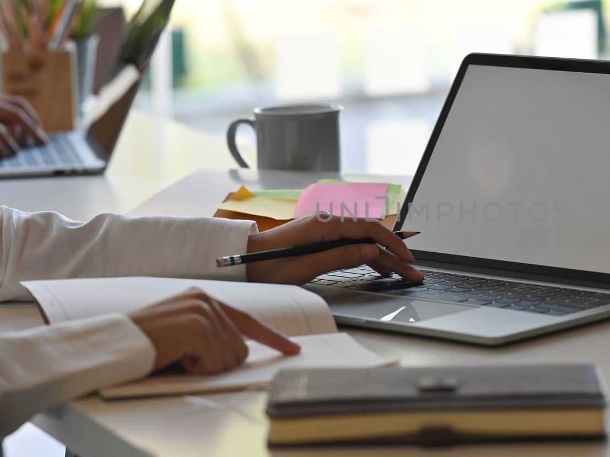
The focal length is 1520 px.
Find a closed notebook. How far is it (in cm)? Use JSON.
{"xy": [436, 404], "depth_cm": 87.7}
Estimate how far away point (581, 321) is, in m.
1.090
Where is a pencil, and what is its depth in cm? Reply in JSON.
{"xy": [299, 251], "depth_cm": 118.0}
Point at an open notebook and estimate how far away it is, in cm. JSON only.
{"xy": [239, 295], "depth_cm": 107.4}
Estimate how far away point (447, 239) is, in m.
1.274
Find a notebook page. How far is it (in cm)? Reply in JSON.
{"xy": [157, 289], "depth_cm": 107.9}
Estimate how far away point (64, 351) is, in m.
0.962
